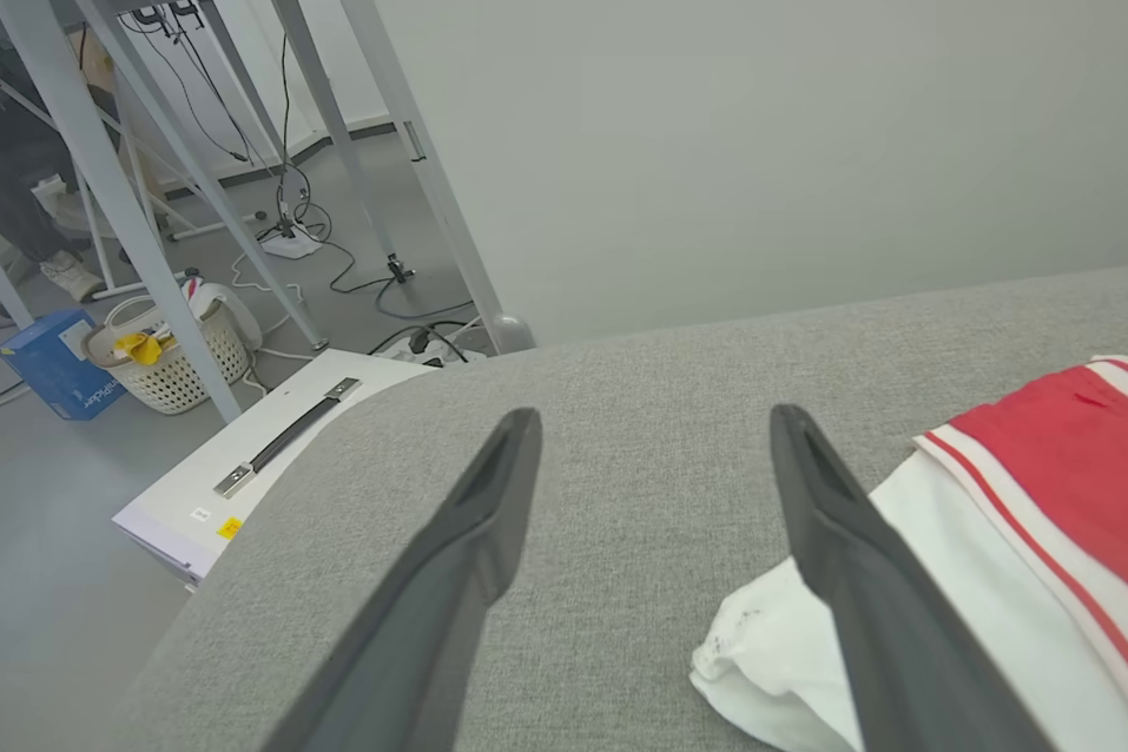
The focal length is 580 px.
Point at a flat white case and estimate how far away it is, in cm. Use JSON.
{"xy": [269, 453], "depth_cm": 60.7}
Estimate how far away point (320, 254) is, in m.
1.480
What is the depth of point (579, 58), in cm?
44.8
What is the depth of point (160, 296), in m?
0.765
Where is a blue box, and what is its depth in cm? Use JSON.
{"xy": [58, 365], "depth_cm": 99.7}
